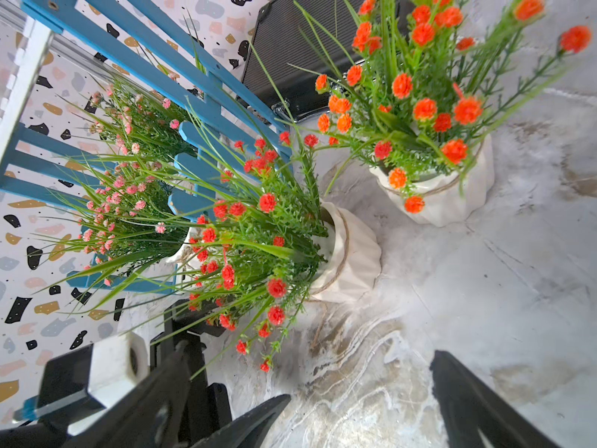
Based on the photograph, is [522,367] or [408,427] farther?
[408,427]

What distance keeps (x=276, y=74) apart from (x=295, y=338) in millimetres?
343

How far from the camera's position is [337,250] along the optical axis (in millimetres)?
203

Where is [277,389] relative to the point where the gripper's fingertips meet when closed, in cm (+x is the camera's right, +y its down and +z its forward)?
(-3.0, 13.4, 20.7)

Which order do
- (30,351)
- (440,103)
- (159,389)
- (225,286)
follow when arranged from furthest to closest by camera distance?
(30,351) → (225,286) → (440,103) → (159,389)

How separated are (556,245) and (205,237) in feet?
0.816

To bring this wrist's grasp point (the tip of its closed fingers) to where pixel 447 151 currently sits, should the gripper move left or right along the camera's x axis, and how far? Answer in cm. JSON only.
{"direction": "right", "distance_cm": 5.7}

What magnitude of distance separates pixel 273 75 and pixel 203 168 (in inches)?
8.29

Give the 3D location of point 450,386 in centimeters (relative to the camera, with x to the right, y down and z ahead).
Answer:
(5.1, 5.0, 8.1)

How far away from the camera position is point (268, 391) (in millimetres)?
311

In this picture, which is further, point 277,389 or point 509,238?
point 277,389

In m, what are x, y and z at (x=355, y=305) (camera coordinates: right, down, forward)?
(0.062, 0.081, 0.267)

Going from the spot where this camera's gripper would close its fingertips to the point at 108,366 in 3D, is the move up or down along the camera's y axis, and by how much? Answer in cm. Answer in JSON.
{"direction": "down", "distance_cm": 3.2}

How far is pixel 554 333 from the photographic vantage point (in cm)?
16.7

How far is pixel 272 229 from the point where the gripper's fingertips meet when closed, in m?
0.086

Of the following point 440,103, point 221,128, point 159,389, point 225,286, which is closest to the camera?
point 159,389

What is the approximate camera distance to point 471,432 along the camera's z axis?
75 millimetres

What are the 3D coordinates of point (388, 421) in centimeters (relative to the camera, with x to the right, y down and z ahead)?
(8.1, 16.3, 21.9)

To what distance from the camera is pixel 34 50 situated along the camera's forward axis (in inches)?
8.04

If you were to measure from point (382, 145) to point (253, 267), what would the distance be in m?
0.108

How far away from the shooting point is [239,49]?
0.620m

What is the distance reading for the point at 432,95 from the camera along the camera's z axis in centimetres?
12.9

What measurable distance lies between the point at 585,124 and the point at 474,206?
0.319ft

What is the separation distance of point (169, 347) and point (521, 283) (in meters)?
0.297

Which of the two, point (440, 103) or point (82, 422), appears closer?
point (440, 103)

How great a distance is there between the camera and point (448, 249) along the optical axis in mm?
223

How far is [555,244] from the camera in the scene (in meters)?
0.178
